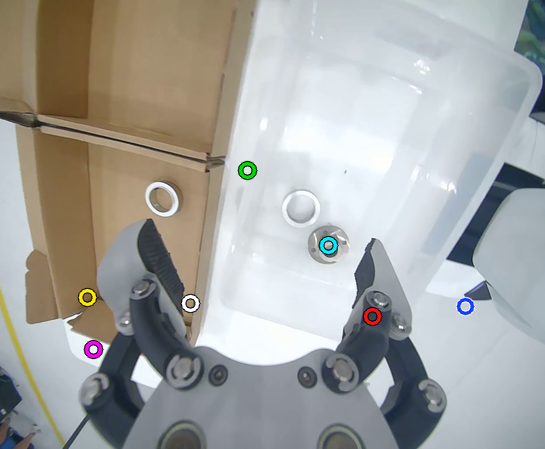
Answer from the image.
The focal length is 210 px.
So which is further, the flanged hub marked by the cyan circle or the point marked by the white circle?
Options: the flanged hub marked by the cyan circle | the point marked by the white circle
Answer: the point marked by the white circle
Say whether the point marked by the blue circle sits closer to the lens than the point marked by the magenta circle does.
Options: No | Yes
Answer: No
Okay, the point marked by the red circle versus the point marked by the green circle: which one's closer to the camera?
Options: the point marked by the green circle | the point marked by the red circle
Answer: the point marked by the red circle
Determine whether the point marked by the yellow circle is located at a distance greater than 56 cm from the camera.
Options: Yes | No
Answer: No
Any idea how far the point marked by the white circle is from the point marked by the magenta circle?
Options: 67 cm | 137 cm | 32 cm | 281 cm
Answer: 32 cm
